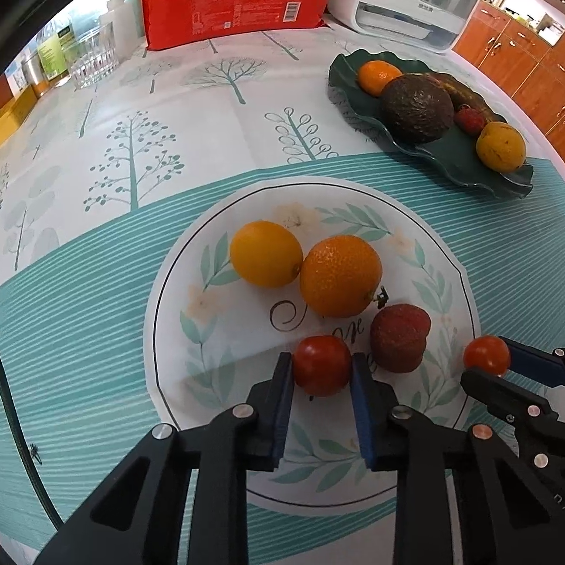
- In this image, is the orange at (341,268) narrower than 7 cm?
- yep
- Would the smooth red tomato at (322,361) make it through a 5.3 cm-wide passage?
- yep
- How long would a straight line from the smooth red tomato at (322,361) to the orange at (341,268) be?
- around 4.0 cm
